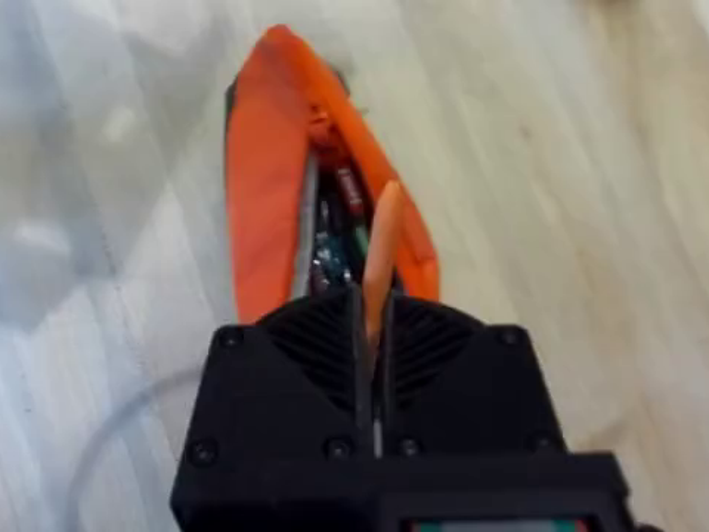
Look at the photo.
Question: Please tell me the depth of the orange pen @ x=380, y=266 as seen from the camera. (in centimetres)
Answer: Roughly 18.7 cm

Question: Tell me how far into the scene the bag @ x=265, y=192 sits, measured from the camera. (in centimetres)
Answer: Roughly 27.6 cm

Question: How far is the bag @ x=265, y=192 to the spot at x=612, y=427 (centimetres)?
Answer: Roughly 26.7 cm

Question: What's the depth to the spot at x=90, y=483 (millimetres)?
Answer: Roughly 310 mm

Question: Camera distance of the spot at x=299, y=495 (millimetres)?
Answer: Roughly 102 mm

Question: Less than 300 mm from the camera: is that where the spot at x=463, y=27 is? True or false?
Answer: False

